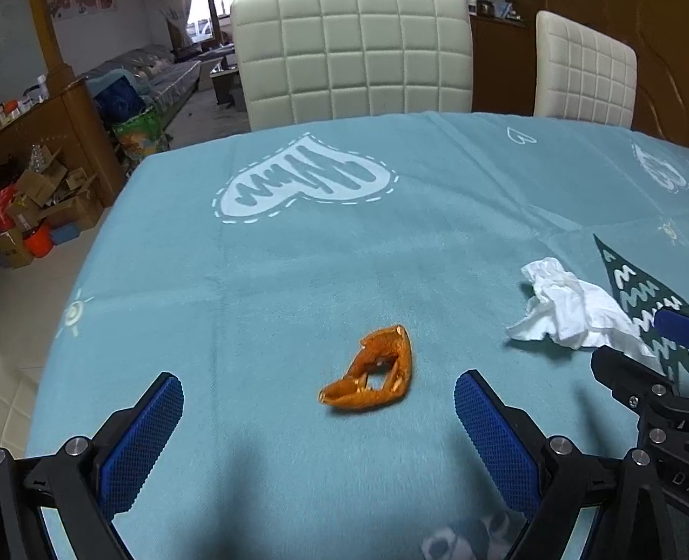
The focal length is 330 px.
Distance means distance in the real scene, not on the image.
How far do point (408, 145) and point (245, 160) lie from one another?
17.6cm

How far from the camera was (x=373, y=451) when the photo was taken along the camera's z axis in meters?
0.140

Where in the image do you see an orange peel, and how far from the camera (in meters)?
(372, 372), 0.167 meters

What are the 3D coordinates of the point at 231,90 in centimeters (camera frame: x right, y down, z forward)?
(-99.5, -174.6, 256.6)

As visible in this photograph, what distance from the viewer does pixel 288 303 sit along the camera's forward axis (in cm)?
19.9

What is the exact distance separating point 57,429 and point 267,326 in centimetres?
16.0

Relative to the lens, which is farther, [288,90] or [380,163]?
[288,90]

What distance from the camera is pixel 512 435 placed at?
0.237ft

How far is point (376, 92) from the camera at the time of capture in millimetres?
490

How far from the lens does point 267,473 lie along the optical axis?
0.133 meters

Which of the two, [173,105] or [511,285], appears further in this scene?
[173,105]

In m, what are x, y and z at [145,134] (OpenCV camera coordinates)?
(-1.393, -1.055, 1.905)

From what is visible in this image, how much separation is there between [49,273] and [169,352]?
198.3 cm

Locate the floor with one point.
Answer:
(2,299)

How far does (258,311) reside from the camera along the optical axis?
0.645 ft

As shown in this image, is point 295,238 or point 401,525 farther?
point 295,238

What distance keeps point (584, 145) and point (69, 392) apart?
0.637m

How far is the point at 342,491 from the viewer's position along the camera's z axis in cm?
12.7

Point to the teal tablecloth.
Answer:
(320, 242)

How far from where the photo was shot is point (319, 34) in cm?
41.3
